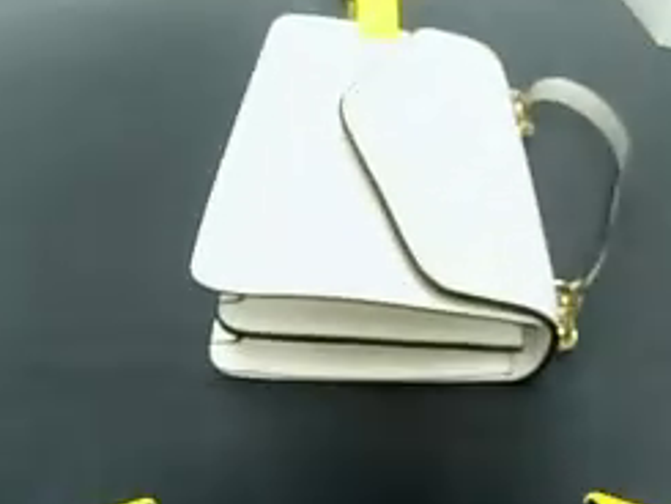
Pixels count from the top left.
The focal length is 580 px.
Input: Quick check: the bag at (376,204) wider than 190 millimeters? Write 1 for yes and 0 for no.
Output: 0
